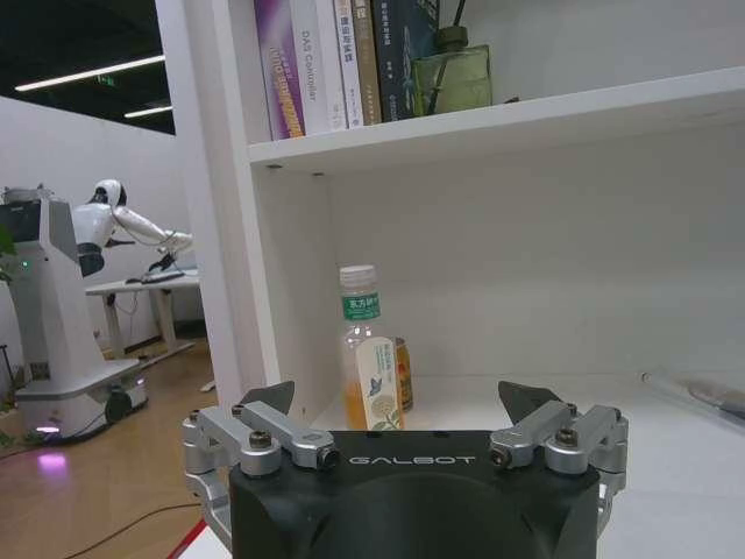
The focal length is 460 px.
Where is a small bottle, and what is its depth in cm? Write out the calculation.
Location: (368, 349)
Edges: (341, 350), (394, 346)
Size in the image = √((394 - 341)² + (350 - 346)²) = 53 px
Real size ≈ 5.9 cm
Depth = focal length × real size / size in the image = 460 × 5.9 / 53 = 51.2 cm
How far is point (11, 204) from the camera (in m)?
2.300
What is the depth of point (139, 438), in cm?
239.0
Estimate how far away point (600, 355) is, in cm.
65.7
